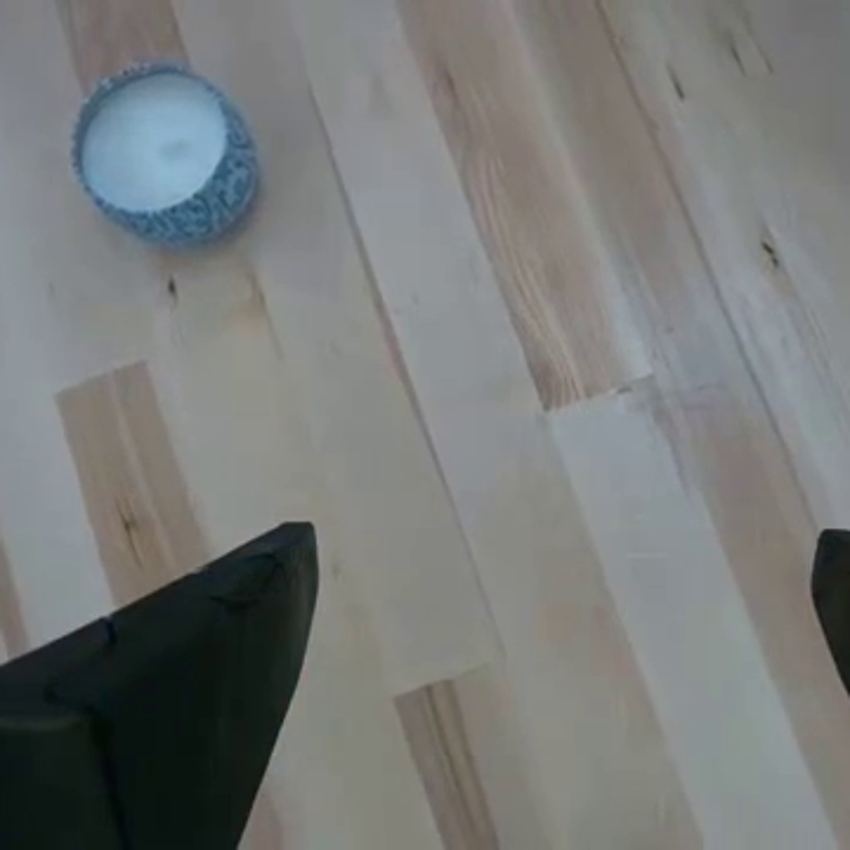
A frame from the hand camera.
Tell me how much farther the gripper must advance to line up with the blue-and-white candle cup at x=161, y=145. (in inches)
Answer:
7.9 in
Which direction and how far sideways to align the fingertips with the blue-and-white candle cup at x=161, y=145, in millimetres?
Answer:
Left: 133 mm
